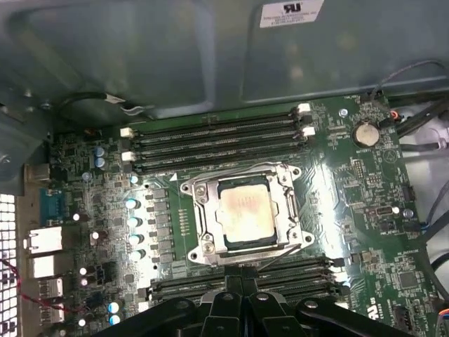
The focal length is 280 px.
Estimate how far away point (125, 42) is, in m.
0.15
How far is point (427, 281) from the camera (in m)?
0.23
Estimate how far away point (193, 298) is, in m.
0.22
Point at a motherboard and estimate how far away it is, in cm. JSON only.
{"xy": [153, 203], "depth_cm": 23.4}
